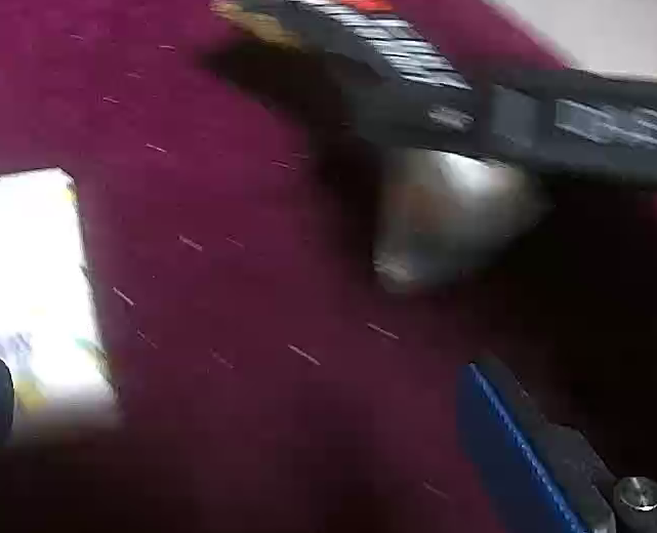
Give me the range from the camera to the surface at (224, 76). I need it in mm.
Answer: Approximately 242 millimeters.
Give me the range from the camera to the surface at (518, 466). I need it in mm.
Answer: Approximately 94 millimeters.
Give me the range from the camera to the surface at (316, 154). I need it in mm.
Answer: Approximately 227 millimeters.
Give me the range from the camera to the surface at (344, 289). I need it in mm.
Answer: Approximately 199 millimeters.
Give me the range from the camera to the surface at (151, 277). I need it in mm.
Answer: Approximately 187 millimeters.
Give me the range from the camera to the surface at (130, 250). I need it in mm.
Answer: Approximately 191 millimeters.
